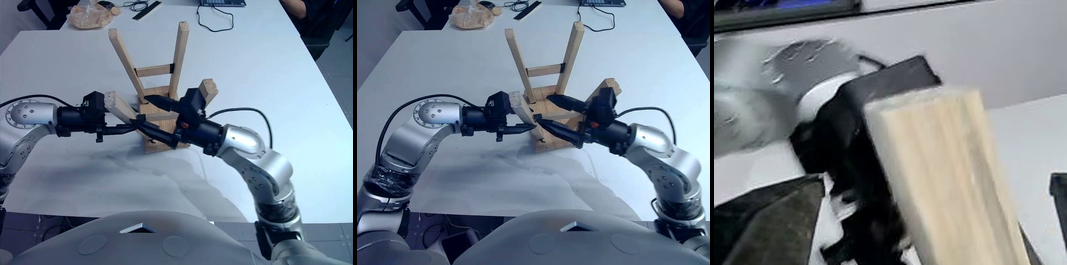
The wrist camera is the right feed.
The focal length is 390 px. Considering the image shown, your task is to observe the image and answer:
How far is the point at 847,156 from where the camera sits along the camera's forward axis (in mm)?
183

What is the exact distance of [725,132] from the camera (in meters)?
0.244

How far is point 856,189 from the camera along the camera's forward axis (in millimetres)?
189

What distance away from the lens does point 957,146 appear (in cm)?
12.1

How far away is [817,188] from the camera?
10.4 centimetres

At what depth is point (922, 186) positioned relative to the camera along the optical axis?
0.118m

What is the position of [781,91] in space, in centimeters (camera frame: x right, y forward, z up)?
(-5.9, 23.4, 2.2)

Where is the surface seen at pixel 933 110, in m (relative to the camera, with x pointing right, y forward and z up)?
(0.013, 0.119, 0.007)

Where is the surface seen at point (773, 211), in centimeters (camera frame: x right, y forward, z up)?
(-2.2, 7.9, -1.5)

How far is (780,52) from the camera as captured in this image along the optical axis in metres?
0.250

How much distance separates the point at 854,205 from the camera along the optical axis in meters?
0.192

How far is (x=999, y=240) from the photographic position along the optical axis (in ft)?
0.412
